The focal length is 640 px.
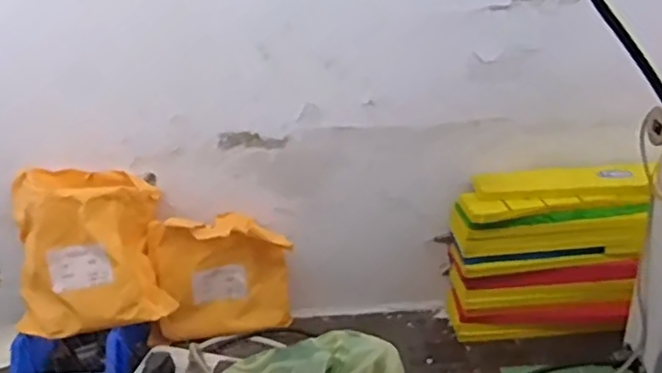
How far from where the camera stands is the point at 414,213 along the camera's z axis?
0.834 meters

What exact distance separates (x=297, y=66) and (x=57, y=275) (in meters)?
0.371

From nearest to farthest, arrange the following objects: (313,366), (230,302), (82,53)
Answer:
(313,366) → (82,53) → (230,302)

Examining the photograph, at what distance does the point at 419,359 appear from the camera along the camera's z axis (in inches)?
30.64

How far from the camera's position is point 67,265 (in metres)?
0.729

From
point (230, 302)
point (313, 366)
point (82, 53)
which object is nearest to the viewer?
point (313, 366)

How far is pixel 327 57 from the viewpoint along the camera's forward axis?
75.1cm

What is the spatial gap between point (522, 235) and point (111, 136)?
516 mm

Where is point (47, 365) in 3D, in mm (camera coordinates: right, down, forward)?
(-338, 213, 737)

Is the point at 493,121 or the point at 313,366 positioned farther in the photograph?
the point at 493,121

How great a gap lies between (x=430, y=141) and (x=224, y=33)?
27.6 cm

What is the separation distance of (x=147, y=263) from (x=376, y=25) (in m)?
0.396

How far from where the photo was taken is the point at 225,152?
2.570ft

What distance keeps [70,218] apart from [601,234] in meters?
0.620

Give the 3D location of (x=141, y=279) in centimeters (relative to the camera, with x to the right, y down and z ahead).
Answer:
(-22.7, 11.2, 74.9)

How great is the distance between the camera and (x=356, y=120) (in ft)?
2.545

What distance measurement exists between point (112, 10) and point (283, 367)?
440 millimetres

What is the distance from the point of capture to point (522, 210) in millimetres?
742

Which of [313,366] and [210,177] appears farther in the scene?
[210,177]

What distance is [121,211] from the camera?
773 millimetres

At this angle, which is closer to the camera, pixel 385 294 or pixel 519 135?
pixel 519 135

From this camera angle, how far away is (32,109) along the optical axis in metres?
0.786

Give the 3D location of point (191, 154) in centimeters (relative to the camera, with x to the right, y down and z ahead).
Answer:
(-17.2, -3.9, 78.5)
